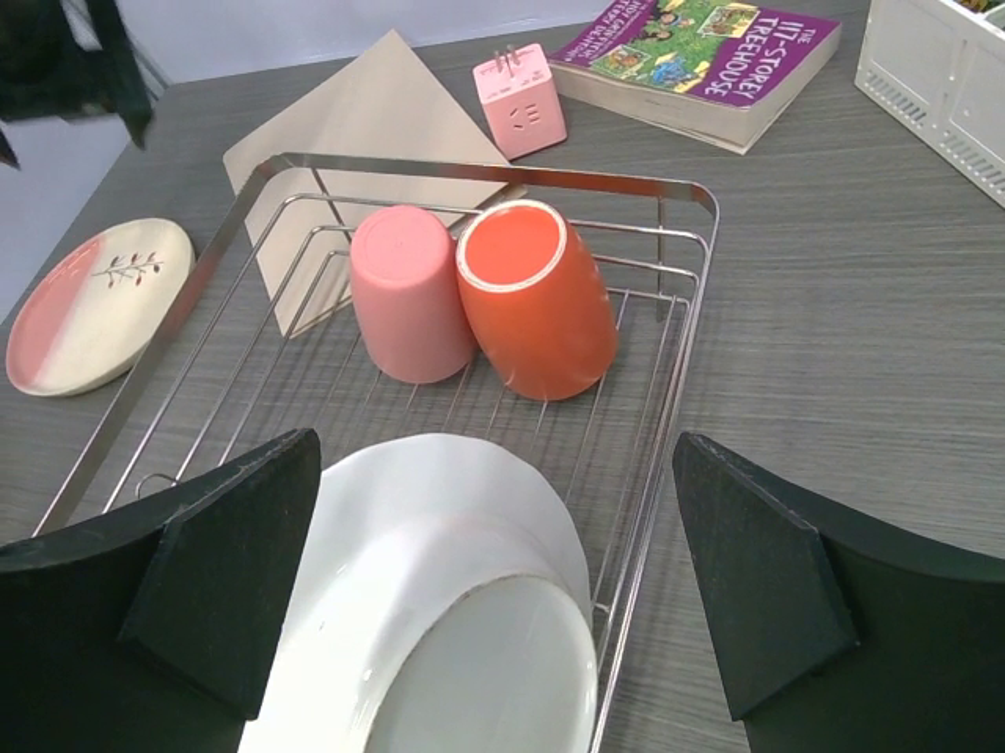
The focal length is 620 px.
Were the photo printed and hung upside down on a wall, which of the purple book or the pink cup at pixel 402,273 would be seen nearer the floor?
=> The purple book
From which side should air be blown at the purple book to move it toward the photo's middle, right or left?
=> Right
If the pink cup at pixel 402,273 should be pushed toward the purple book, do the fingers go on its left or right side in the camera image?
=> Left
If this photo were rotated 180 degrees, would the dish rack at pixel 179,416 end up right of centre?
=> Yes
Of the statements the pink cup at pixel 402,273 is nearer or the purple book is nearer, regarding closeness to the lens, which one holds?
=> The pink cup is nearer
